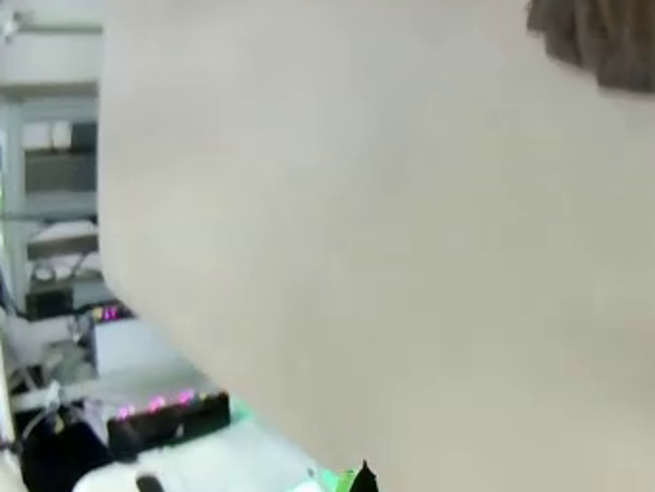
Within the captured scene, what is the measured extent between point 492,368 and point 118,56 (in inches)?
20.17

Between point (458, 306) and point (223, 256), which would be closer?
point (458, 306)

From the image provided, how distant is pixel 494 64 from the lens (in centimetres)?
30.6

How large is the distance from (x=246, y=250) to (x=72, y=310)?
1.721 m

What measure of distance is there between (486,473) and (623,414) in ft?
0.304

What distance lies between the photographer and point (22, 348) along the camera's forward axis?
217.2cm

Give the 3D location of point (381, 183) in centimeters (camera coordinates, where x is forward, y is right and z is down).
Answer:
(37.7, 2.8, -3.4)

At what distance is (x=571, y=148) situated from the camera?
27.9cm

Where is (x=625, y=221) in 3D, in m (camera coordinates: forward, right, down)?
(0.262, 0.118, -0.010)

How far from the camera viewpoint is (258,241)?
1.592 ft

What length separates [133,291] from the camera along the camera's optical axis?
694 mm

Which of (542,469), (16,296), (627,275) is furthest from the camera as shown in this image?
(16,296)

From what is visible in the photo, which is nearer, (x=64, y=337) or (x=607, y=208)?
(x=607, y=208)

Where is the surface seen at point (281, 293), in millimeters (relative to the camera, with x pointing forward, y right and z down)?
(469, -31, 31)

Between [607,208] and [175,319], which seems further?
[175,319]

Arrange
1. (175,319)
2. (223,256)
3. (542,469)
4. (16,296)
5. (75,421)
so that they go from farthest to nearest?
(75,421) > (16,296) > (175,319) > (223,256) > (542,469)

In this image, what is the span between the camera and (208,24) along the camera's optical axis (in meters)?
0.515

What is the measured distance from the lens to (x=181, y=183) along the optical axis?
1.888 feet

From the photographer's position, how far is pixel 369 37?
1.217ft

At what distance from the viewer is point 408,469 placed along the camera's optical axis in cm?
38.7

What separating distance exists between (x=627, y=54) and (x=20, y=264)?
1.946m

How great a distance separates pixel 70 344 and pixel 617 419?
88.42 inches

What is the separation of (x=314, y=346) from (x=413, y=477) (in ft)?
0.357
